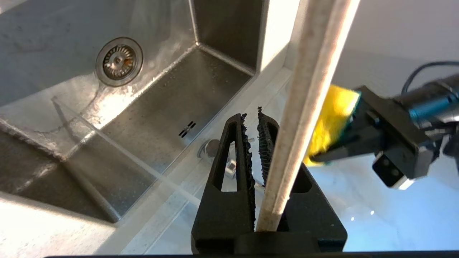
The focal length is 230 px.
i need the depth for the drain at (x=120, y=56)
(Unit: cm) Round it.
50 centimetres
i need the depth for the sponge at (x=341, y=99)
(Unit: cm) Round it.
21 centimetres
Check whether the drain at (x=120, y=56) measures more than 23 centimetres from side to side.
no
